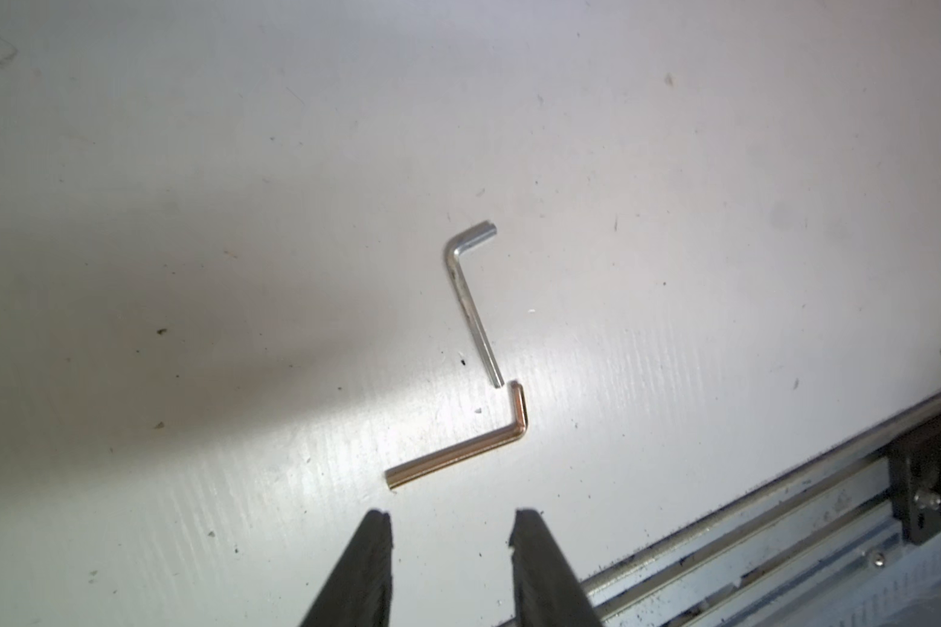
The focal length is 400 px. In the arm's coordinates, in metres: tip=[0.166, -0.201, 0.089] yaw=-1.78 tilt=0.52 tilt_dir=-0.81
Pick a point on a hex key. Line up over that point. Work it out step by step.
Hex key: pixel (501, 436)
Spot straight below the gripper: (390, 423)
Offset right in the picture: about 0.051 m
Offset up in the picture: about -0.011 m
Picture right, in the arm's axes = (cos(yaw), sin(yaw)) = (cos(-1.78), sin(-1.78)) = (-0.208, -0.978)
Picture up, in the arm's axes = (-sin(yaw), cos(yaw)) = (0.978, -0.208)
Move = offset right * picture right + offset up * picture up = 0.051 * (-0.208, -0.978) + (-0.011) * (0.978, -0.208) = (-0.021, -0.048) m
Target = tip + move = (0.166, -0.201) + (-0.021, -0.048) = (0.145, -0.249) m
Distance to move = sqrt((-0.021)^2 + (-0.048)^2) = 0.052 m
Lined up to begin with (within 0.02 m)? 0.052 >= 0.02, so no
